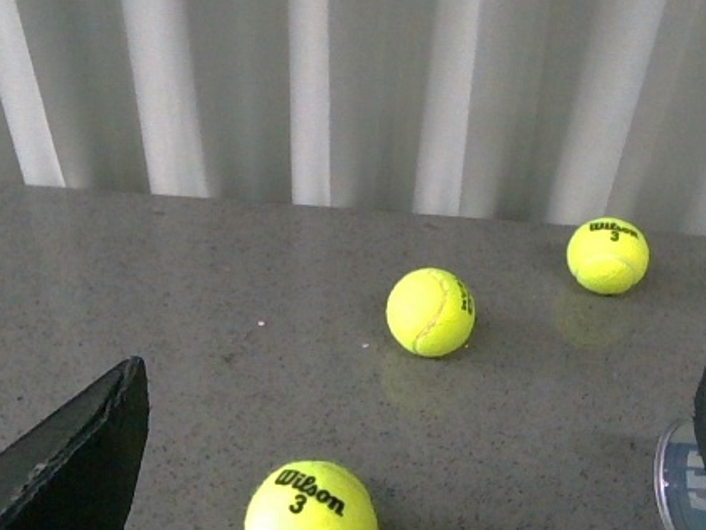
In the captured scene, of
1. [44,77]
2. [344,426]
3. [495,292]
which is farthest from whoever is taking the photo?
[44,77]

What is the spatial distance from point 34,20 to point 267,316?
1.177ft

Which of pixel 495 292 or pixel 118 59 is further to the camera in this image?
pixel 118 59

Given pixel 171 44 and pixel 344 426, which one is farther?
pixel 171 44

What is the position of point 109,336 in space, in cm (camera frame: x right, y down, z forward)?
(-18.8, 5.5, 51.9)

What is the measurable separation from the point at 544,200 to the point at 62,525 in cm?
68.3

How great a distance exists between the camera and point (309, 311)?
55.9cm

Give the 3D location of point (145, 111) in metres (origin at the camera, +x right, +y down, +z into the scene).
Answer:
(-0.213, -0.157, 0.681)

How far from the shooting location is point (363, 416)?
1.516 feet

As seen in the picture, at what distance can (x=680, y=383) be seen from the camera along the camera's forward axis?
508 millimetres

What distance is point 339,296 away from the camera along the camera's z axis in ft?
1.903

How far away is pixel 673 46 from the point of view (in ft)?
1.969

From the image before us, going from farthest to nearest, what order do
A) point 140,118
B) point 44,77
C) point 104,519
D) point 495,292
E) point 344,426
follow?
point 140,118 > point 44,77 > point 495,292 > point 344,426 > point 104,519

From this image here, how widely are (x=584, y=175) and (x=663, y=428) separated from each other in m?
0.292

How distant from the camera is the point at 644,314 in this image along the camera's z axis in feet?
1.911

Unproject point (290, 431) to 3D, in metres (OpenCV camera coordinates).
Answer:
(-0.041, 0.110, 0.447)

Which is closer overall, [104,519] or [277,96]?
[104,519]

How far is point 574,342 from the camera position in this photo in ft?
1.785

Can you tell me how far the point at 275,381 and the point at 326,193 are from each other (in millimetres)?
274

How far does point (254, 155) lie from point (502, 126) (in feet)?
0.856

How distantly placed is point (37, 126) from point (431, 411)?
49.7 centimetres

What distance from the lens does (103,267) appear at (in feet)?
1.966

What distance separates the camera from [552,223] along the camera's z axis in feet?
2.344
